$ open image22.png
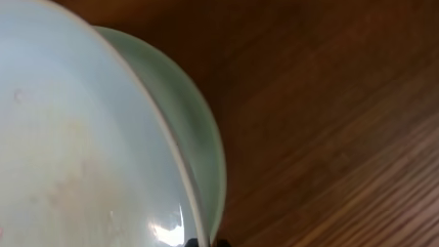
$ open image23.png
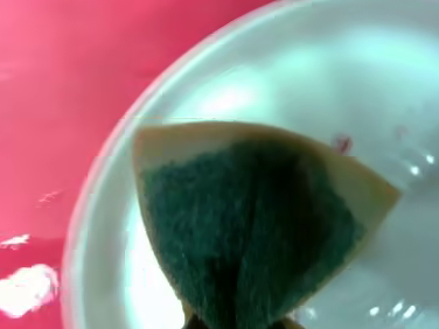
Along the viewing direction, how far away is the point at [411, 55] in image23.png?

It's 130 mm away.

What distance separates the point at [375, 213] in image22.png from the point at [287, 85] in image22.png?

About 98 mm apart.

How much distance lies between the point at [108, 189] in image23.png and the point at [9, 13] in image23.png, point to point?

Estimated: 60 mm.

